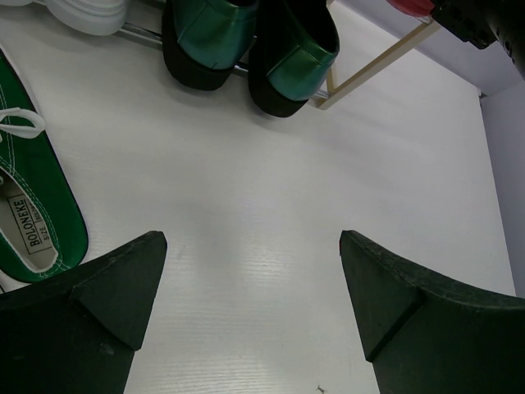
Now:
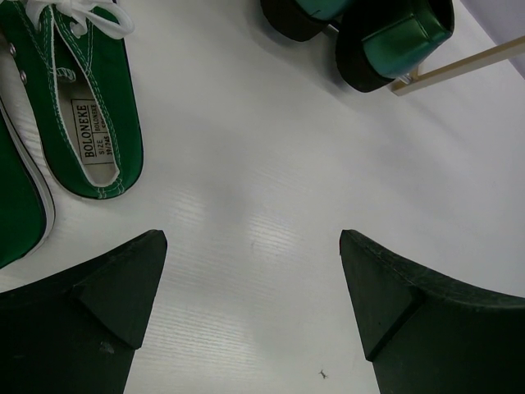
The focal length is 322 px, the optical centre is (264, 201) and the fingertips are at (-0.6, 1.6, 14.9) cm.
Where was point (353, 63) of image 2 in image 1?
[265, 96]
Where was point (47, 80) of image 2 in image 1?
out of view
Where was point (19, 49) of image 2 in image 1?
out of view
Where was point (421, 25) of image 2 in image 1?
[308, 53]
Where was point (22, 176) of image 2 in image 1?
out of view
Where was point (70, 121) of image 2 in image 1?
[9, 217]
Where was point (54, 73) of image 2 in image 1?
out of view
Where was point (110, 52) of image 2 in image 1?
[33, 148]
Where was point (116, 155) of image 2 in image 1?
[54, 239]
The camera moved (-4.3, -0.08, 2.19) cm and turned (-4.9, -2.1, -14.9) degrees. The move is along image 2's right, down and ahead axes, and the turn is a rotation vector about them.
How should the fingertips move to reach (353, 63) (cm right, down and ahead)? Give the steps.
In image 1: (265, 96)
Lens distortion: small
Without the rotation = (265, 96) rotated by (4.9, 2.1, 14.9) degrees = (308, 70)
Shift in x = 308 − 353 = -45 px
Pixels from centre = 308 − 264 = 44 px
Depth = (focal length × move right − pixels from centre × move ahead) / shift = (322 × (-4.3) − 44 × 2.19) / (-45) = (-1384.6 − 96.36) / (-45) = -1480.96 / (-45) = 32.9 cm
Right of the camera = (x − centre x) × depth / focal length = (353 − 264) × 32.9 / 322 = 9.1 cm
Down from the camera = (y − centre y) × depth / focal length = (63 − 201) × 32.9 / 322 = -14.1 cm
Offset = (right, down, depth) − fingertips = (9.1, -14.1, 32.9) − (-0.6, 1.6, 14.9) = (9.7, -15.7, 18.0) cm
If I closed now, would that point be between the fingertips? no
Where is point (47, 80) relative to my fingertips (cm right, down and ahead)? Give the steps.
In image 1: out of view, so can't triangulate
Depth ≈ 19.0 cm
Right of the camera ≈ -13.0 cm
Down from the camera ≈ -7.3 cm
Offset = (right, down, depth) − fingertips = (-13.0, -7.3, 19.0) − (-0.6, 1.6, 14.9) = (-12.4, -8.9, 4.1) cm
If I closed now, would that point be between the fingertips? no
